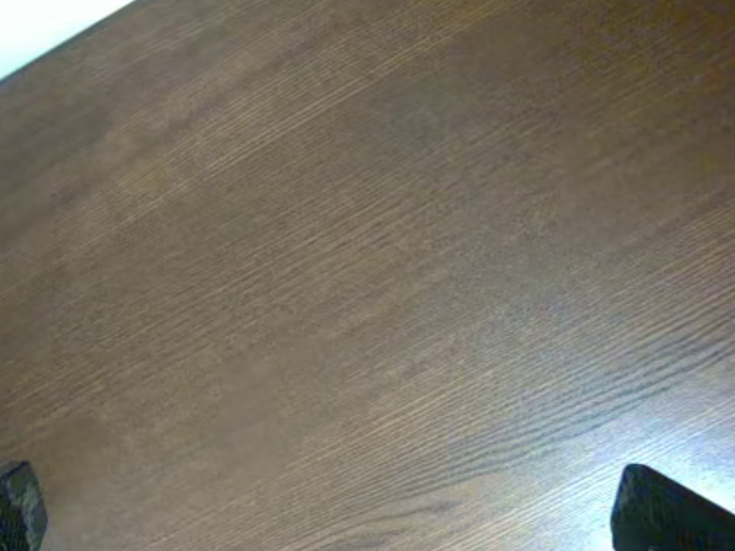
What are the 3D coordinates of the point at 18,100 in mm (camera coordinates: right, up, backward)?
(-259, 130, -411)

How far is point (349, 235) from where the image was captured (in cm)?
39.3

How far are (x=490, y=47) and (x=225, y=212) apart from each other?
8.45 inches

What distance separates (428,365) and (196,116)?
0.237 meters

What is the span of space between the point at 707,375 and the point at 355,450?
229 mm

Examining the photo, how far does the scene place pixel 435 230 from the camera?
1.284 feet

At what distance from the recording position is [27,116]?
41.0 cm

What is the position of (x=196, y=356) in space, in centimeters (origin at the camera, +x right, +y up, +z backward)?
(-11.8, -5.6, -39.0)

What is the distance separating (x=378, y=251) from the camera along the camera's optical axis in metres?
0.392

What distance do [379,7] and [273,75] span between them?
0.290 ft

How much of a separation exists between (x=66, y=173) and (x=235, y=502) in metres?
0.262

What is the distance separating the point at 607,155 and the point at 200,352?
0.304m

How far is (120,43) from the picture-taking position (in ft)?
1.350

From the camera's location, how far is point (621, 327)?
1.252 feet

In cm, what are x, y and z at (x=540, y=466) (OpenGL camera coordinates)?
(11.0, -12.3, -37.6)

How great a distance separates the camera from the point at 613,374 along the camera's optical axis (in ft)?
1.245

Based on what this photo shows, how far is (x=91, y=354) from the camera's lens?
0.392m

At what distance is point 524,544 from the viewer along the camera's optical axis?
372 mm
